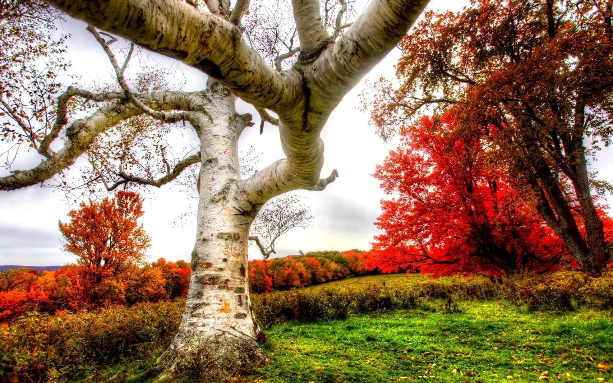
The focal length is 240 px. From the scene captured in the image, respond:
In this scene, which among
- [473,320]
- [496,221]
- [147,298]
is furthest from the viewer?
[147,298]

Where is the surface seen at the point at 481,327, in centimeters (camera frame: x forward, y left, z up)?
(545, -389, -302)

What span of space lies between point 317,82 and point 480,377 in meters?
4.17

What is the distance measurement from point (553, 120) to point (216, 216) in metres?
8.19

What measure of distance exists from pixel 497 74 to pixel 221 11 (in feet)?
22.8

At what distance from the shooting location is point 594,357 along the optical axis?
3321mm

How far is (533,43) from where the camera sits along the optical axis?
25.5 ft

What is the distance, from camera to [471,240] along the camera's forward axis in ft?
34.6

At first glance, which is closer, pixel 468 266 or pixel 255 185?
pixel 255 185

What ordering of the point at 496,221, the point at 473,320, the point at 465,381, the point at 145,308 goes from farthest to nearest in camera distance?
the point at 496,221 → the point at 145,308 → the point at 473,320 → the point at 465,381

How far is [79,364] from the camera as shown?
4282 millimetres

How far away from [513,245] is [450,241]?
275 centimetres

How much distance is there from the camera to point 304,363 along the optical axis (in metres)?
3.60

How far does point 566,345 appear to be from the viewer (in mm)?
3819

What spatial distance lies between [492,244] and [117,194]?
22.8 meters

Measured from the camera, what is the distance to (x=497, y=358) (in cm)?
378

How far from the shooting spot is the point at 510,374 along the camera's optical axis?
3226mm

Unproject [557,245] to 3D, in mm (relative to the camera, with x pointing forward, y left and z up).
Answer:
(10457, -10686, -2303)

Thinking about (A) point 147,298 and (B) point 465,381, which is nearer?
(B) point 465,381

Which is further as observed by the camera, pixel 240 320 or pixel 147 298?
pixel 147 298

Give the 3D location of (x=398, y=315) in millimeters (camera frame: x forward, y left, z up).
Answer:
(7896, -2966, -4007)

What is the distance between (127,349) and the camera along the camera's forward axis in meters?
5.17

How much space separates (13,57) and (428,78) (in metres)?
10.6
